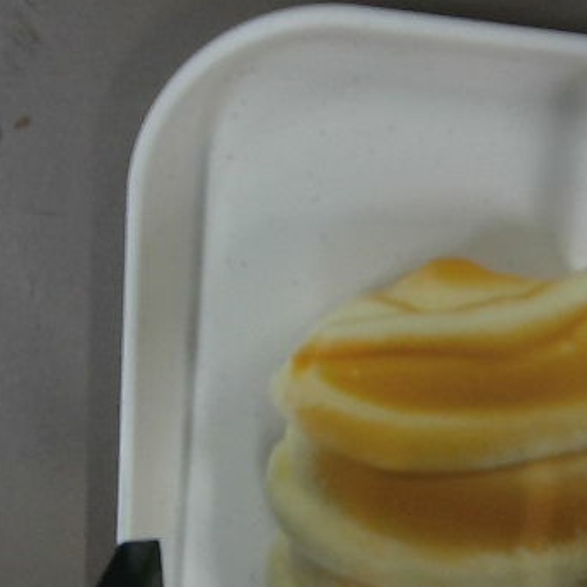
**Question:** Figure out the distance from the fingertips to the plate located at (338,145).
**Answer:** 8.2 centimeters

